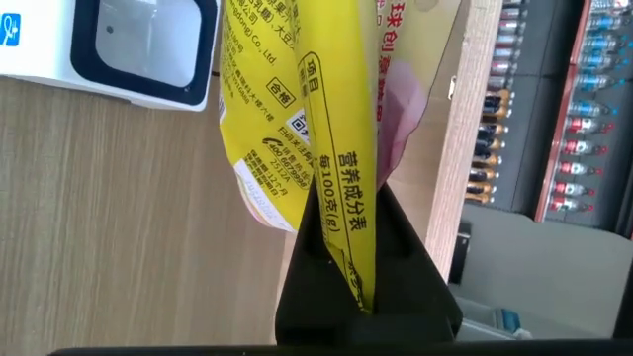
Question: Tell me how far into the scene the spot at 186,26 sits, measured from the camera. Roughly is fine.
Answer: Around 25 cm.

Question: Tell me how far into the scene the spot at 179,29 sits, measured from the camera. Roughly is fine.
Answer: Around 25 cm.

